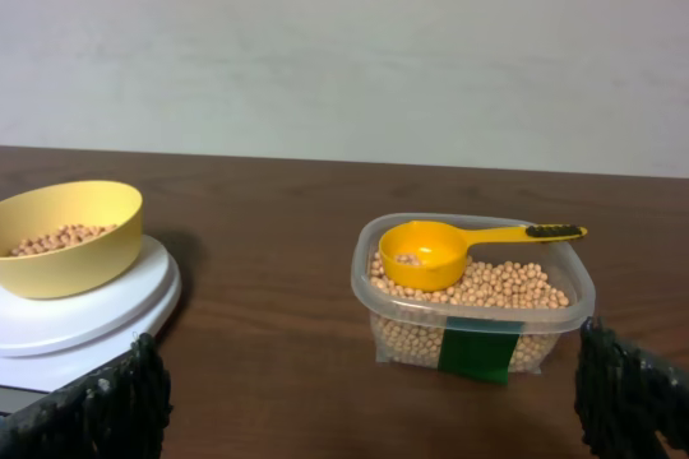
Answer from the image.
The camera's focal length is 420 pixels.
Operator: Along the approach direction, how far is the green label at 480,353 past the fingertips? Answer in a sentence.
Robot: The approach depth from the fingertips to the green label at 480,353 is about 14 centimeters.
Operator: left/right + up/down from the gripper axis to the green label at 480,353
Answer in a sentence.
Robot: The alignment correction needed for the green label at 480,353 in the end effector's frame is 8 centimeters to the right and 12 centimeters down.
